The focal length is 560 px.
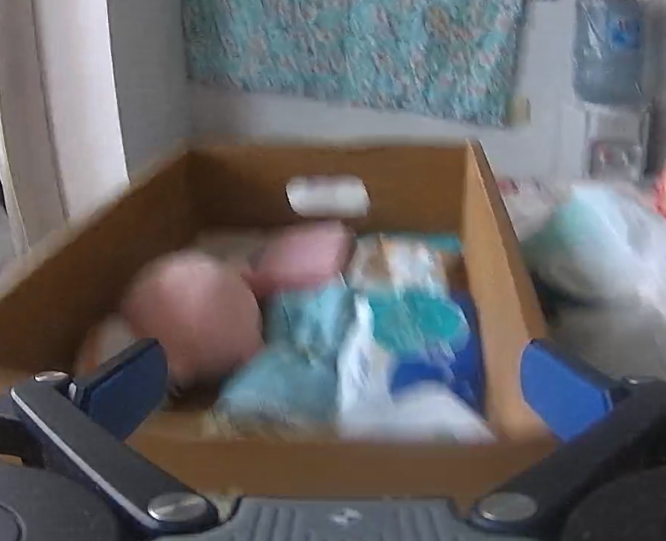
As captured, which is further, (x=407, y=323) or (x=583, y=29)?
(x=583, y=29)

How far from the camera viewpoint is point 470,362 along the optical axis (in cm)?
28.3

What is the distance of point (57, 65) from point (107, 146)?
35.4 centimetres

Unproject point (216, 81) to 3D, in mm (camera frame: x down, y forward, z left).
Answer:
(-759, 2135, 478)

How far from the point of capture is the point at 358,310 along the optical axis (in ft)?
1.09

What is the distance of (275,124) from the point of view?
216.0cm

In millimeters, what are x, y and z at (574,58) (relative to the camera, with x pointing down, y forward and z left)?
(-717, 1694, -832)

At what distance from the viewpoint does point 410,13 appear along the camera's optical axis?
6.036 ft

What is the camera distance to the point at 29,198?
1752 mm

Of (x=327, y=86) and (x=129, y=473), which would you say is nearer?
(x=129, y=473)

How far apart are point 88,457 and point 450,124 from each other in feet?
6.78

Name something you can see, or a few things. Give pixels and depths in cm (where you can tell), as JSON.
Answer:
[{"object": "light blue towel", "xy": [294, 348], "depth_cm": 31.9}, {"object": "open cardboard box", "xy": [497, 243]}]

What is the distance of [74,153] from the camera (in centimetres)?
179.2

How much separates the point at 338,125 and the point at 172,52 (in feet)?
2.33

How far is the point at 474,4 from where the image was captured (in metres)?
1.77

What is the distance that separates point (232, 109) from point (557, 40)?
1.30 m

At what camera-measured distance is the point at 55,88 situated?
1711 millimetres

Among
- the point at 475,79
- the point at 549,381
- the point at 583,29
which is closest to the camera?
the point at 549,381
